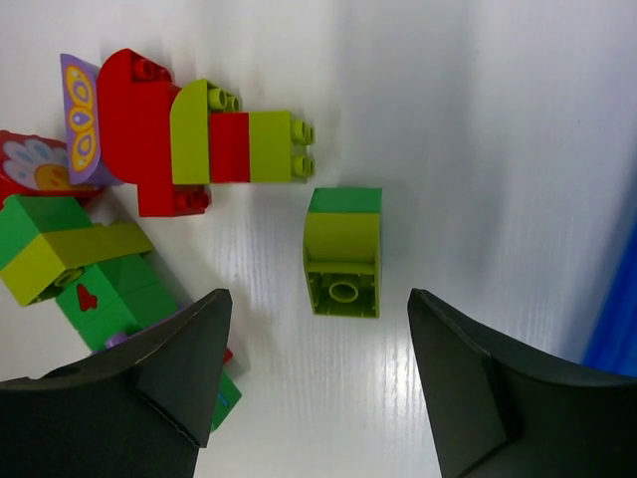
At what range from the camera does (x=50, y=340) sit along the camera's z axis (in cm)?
24.6

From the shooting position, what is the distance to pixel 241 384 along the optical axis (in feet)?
0.738

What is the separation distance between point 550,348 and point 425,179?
4.05 inches

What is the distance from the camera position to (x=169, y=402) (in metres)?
0.092

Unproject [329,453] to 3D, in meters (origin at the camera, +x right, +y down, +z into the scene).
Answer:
(0.002, 0.118, 0.219)

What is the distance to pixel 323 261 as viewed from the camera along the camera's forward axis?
0.169m

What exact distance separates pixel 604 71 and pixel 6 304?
1.170 feet

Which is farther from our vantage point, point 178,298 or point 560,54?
point 178,298

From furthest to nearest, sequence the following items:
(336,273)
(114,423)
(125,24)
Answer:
(125,24) > (336,273) > (114,423)

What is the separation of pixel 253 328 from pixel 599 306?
175mm

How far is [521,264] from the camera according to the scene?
0.188 meters

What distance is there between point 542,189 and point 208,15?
18.9cm

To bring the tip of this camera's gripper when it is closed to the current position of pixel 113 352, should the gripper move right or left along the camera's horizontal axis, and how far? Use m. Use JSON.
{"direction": "left", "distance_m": 0.046}

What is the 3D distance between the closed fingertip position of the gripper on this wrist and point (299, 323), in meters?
0.069

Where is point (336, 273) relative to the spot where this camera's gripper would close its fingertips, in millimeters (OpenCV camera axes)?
(8, -8, 25)

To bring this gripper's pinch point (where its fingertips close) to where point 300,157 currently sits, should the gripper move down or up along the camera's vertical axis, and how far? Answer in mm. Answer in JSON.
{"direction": "up", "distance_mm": 60}

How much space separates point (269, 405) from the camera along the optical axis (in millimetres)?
223

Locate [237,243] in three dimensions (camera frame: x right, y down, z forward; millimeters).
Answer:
(-48, 0, 215)

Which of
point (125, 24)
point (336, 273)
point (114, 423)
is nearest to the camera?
point (114, 423)

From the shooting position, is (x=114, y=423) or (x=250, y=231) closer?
(x=114, y=423)

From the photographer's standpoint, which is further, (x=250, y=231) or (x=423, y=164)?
(x=250, y=231)

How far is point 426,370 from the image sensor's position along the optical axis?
0.422ft

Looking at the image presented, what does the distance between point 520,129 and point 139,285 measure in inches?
7.84

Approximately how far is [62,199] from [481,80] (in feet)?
0.680

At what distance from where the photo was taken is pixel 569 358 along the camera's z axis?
0.620 ft

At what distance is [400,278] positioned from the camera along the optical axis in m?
0.200

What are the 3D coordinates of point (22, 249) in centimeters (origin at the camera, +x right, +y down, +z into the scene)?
(-13.1, 0.2, 16.8)
